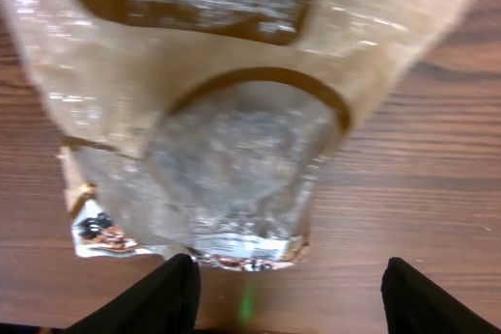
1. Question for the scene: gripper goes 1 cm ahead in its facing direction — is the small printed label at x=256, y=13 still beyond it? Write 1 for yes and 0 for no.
1
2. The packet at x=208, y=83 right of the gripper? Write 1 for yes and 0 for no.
0
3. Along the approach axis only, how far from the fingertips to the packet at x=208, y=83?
3.5 cm
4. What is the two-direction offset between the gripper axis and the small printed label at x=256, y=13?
left by 0.9 cm, up by 7.1 cm
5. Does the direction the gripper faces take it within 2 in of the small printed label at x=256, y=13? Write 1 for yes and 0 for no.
0
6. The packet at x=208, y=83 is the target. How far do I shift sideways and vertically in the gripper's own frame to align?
left by 2.6 cm, up by 4.9 cm
